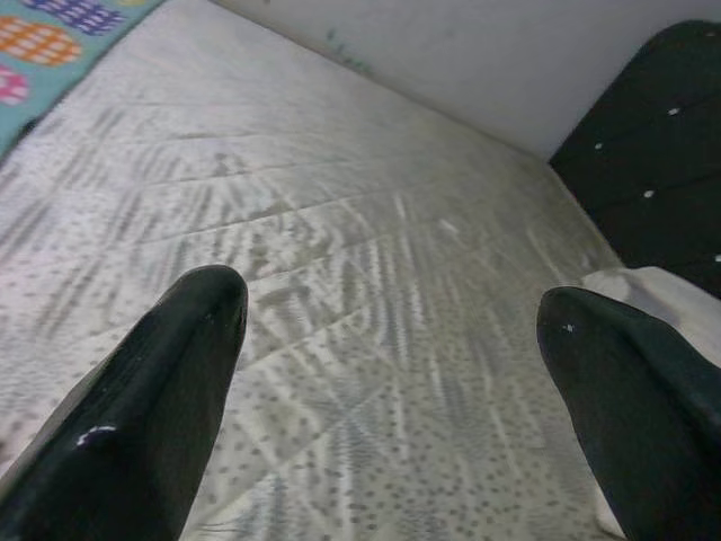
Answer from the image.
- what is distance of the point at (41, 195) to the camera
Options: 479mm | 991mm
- 479mm
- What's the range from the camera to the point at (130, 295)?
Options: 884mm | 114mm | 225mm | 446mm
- 446mm
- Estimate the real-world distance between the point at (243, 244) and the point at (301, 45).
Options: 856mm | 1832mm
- 856mm
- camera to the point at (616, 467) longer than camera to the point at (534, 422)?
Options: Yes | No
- No
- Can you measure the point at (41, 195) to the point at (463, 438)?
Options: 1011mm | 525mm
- 525mm
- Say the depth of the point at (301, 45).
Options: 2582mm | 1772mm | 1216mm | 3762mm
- 1216mm
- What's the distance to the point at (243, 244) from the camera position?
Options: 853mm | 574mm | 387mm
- 574mm
